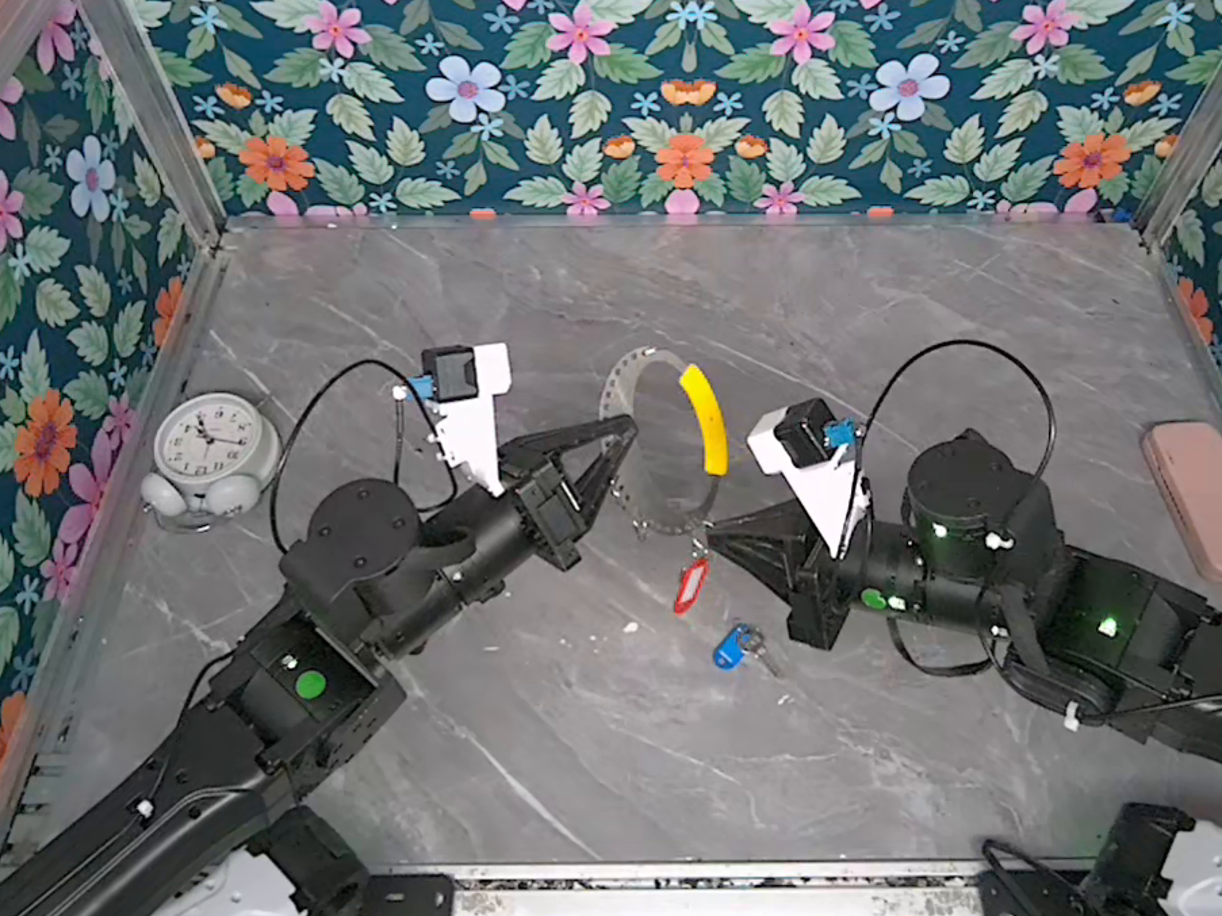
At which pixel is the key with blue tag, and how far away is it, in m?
(730, 648), 0.895 m
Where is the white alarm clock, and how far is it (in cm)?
(215, 455), 97.3 cm
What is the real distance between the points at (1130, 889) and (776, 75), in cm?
81.3
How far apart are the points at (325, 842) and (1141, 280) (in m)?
1.044
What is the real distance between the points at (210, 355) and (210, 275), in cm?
14.7
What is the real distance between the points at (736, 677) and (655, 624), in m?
0.086
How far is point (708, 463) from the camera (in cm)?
68.7
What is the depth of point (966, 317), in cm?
114.1
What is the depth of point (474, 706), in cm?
87.2
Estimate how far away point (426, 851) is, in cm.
79.9
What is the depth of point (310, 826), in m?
0.680
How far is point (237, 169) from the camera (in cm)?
121.1
